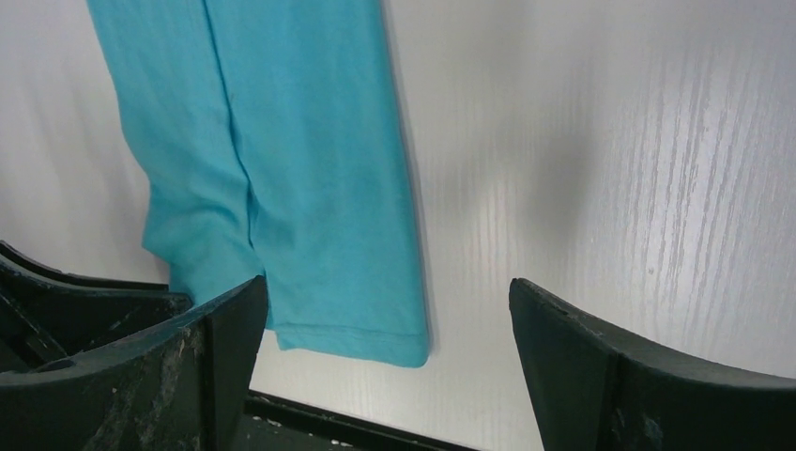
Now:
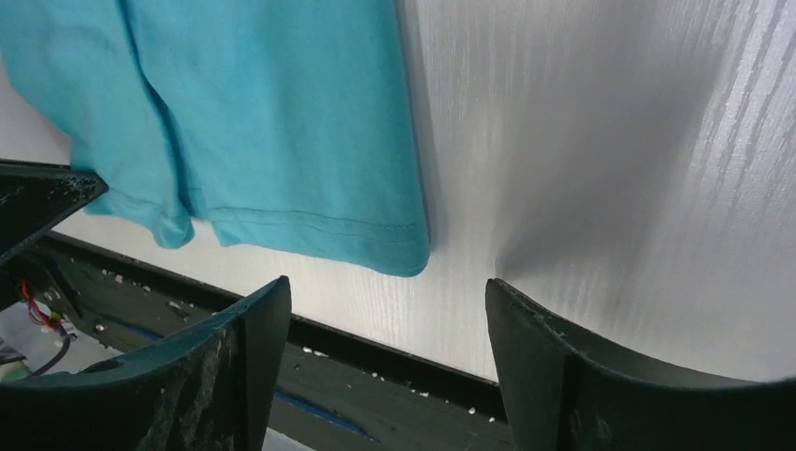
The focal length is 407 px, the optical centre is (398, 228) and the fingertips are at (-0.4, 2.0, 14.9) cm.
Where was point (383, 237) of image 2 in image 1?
[400, 342]
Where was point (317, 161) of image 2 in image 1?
[360, 294]
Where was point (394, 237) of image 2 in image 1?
[408, 341]
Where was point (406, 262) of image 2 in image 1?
[416, 357]
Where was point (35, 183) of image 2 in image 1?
[148, 304]
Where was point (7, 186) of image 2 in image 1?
[129, 310]
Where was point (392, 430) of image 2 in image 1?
out of view
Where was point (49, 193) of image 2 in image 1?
[155, 310]
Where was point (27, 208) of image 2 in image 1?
[137, 325]
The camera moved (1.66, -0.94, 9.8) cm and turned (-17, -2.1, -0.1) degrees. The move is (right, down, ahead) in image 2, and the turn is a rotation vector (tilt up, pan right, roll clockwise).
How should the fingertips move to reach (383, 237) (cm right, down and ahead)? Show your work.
In image 1: (400, 342)
Lens distortion: small
Without the rotation = (400, 342) rotated by (17, 2.1, 0.1) degrees = (415, 218)
Shift in x = 415 - 383 = 32 px
Pixels from centre = 415 - 398 = 17 px
Depth = (focal length · move right - pixels from centre · move ahead) / shift = (407 · 1.66 - 17 · 9.8) / 32 = (675.62 - 166.6) / 32 = 509.02 / 32 = 15.9 cm
Right of the camera = (x - centre x) · depth / focal length = (383 - 398) · 15.9 / 407 = -0.6 cm
Down from the camera = (y - centre y) · depth / focal length = (237 - 228) · 15.9 / 407 = 0.4 cm
Offset = (right, down, depth) - fingertips = (-0.6, 0.4, 15.9) - (-0.4, 2.0, 14.9) = (-0.2, -1.6, 1.0) cm
Between the fingers? no
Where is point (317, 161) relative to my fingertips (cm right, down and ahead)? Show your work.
In image 1: (360, 294)
Lens distortion: small
Without the rotation = (360, 294) rotated by (17, 2.1, 0.1) degrees = (375, 172)
Shift in x = 375 - 317 = 58 px
Pixels from centre = 375 - 398 = -23 px
Depth = (focal length · move right - pixels from centre · move ahead) / shift = (407 · 1.66 - (-23) · 9.8) / 58 = (675.62 - (-225.4)) / 58 = 901.02 / 58 = 15.5 cm
Right of the camera = (x - centre x) · depth / focal length = (317 - 398) · 15.5 / 407 = -3.1 cm
Down from the camera = (y - centre y) · depth / focal length = (161 - 228) · 15.5 / 407 = -2.6 cm
Offset = (right, down, depth) - fingertips = (-3.1, -2.6, 15.5) - (-0.4, 2.0, 14.9) = (-2.7, -4.6, 0.6) cm
Between the fingers? no
